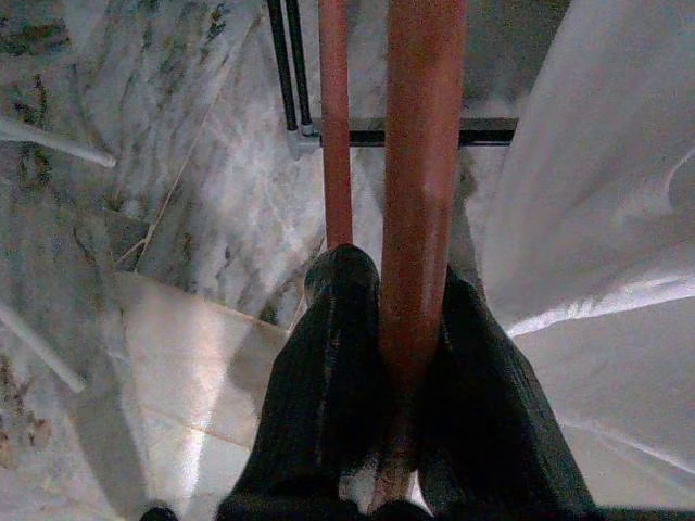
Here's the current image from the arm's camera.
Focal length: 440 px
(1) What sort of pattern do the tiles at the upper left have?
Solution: They have a marble-like pattern of dark, irregular veins and blotches on a paler grey.
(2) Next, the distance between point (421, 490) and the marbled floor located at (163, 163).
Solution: 82.0 cm
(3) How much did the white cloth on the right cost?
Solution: I can't tell what the white cloth cost from a photo.
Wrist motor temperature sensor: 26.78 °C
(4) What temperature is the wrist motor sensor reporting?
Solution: 26.78 °C
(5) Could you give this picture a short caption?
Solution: A black gripper points down past reddish poles toward a stone-tiled floor, with white fabric hanging to one side.
